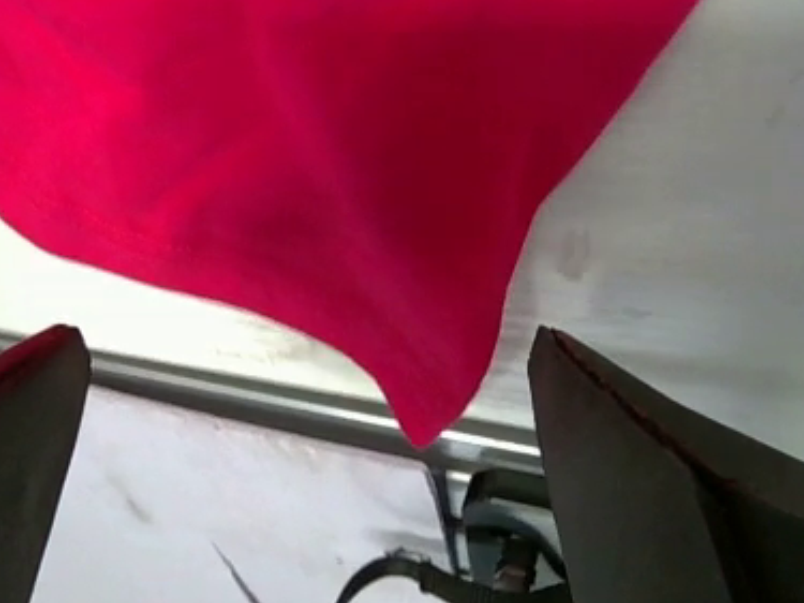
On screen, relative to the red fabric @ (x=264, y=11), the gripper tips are lower.
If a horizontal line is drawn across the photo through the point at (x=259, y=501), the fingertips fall above it.
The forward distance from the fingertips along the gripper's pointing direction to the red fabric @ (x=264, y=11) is 4cm.
